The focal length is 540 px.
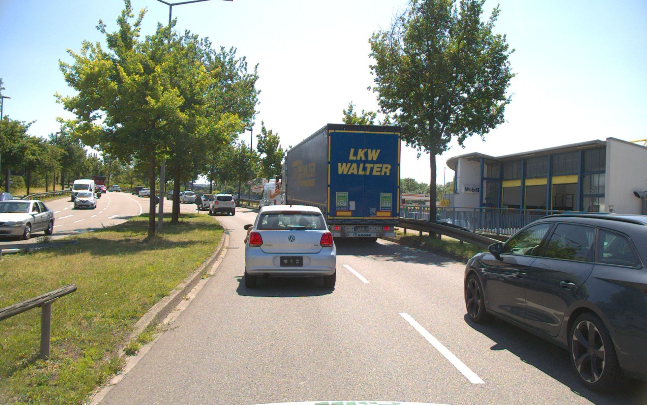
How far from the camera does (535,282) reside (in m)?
5.66

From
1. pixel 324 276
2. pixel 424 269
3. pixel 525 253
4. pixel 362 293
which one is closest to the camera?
pixel 525 253

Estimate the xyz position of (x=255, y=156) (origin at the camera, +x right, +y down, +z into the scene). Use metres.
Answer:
(-7.44, -4.12, 55.37)

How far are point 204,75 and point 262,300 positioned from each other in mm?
13201

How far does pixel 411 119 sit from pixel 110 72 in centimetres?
1082

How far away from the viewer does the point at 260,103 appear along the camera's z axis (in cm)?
3050

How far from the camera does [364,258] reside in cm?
1493

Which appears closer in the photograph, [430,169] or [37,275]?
[37,275]

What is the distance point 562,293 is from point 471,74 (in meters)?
15.2

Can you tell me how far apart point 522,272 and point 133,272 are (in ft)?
23.7

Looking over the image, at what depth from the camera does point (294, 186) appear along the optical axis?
28445mm

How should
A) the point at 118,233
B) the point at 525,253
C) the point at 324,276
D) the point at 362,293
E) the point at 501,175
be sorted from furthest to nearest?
the point at 501,175
the point at 118,233
the point at 324,276
the point at 362,293
the point at 525,253

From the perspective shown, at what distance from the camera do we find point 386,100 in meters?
21.7

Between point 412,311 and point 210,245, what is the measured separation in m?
9.47

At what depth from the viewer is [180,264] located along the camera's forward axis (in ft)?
37.5

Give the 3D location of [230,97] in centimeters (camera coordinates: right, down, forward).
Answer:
(-517, -514, 2877)

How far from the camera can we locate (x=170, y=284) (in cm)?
900

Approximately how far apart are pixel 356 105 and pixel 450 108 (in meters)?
14.2

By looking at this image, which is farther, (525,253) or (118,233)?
(118,233)

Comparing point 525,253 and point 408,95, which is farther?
point 408,95

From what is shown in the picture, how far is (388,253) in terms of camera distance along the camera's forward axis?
16384 mm

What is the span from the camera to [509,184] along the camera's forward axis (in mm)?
42387

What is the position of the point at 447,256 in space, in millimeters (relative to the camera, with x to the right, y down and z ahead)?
(3422, 1571, 15658)
